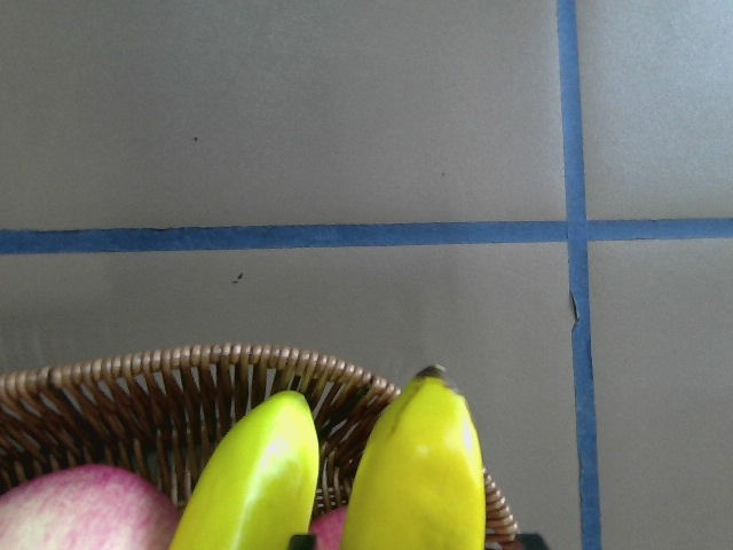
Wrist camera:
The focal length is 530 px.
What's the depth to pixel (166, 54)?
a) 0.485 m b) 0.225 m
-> b
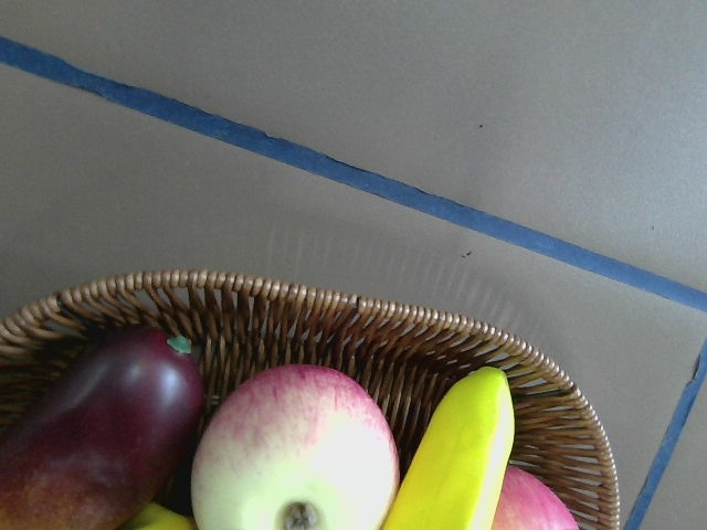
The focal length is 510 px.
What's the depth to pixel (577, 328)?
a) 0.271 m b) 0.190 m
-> a
